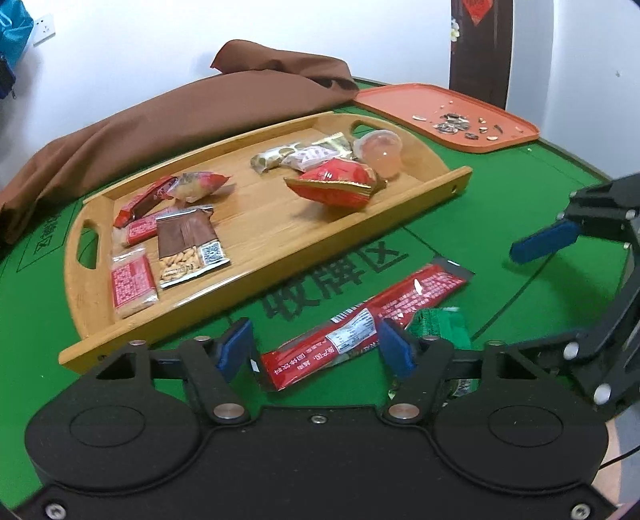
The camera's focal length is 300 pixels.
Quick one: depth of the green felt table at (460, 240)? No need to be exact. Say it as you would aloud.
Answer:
two hundred twenty-five millimetres
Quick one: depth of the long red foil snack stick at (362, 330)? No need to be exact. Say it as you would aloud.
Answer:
one hundred fifty-six millimetres
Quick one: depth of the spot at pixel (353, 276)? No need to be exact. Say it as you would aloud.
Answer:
two hundred five millimetres
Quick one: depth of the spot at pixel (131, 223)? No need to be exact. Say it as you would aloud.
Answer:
two hundred forty-nine millimetres
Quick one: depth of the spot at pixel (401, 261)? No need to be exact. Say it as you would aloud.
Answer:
two hundred twelve millimetres
